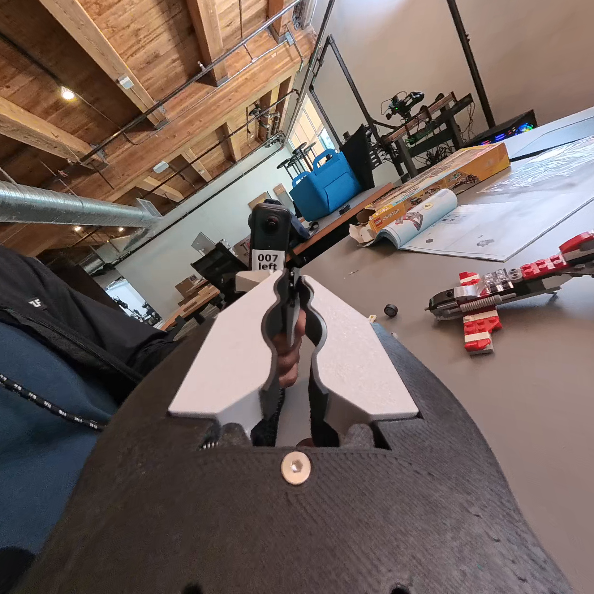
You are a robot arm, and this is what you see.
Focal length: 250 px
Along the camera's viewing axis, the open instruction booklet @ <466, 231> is 14.0 in out.
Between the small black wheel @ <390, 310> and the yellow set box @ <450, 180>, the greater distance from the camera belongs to the yellow set box.
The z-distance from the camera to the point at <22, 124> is 102.3 in.
